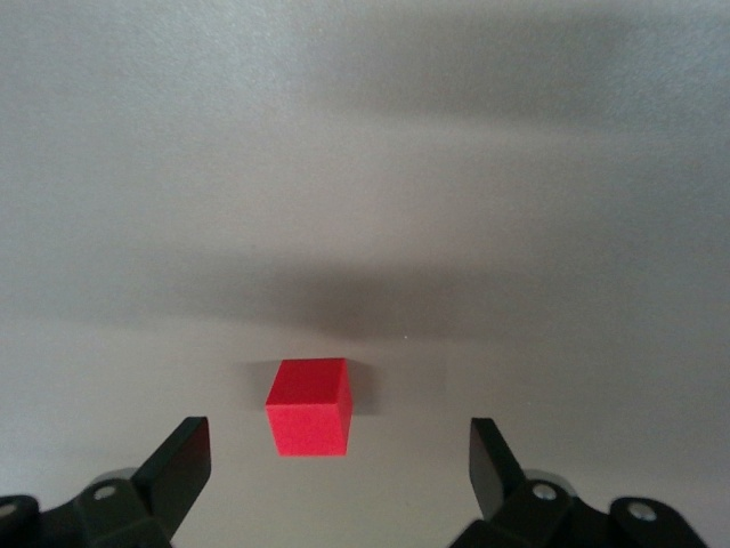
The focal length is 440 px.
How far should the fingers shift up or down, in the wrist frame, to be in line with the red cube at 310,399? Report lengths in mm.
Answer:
up 4 mm
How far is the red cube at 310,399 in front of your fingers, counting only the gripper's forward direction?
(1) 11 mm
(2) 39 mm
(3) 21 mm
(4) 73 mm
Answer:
(2)
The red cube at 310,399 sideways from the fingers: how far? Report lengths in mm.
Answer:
left 16 mm
